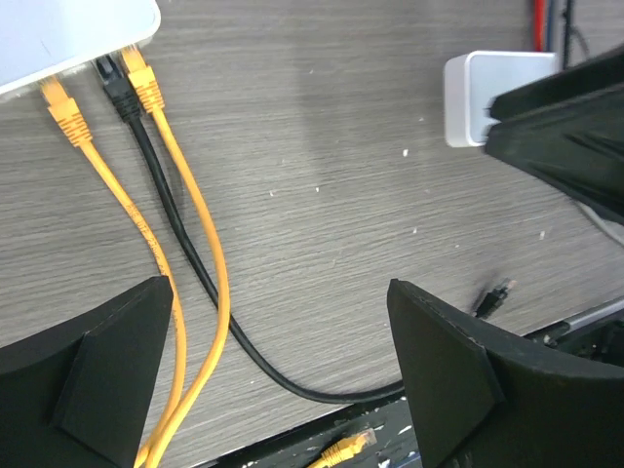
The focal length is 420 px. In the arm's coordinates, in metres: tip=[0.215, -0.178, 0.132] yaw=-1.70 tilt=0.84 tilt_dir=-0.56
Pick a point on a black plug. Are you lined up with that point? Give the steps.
Black plug: pixel (117, 87)
Going straight down, the gripper lands at: (205, 247)
Gap right in the picture ~ -0.042 m
Gap up in the picture ~ 0.086 m
Picture right, in the arm's axes = (cos(yaw), sin(yaw)) = (cos(-1.70), sin(-1.70)) = (-0.129, -0.992)
Picture up, in the arm's axes = (-sin(yaw), cos(yaw)) = (0.992, -0.129)
Move = gap right * picture right + gap up * picture up = -0.042 * (-0.129, -0.992) + 0.086 * (0.992, -0.129) = (0.091, 0.031) m
New position = tip + move = (0.215, -0.178) + (0.091, 0.031) = (0.306, -0.147) m
Distance to move = sqrt(0.091**2 + 0.031**2) = 0.096 m
Lined up (within 0.02 m)? 0.096 >= 0.02, so no
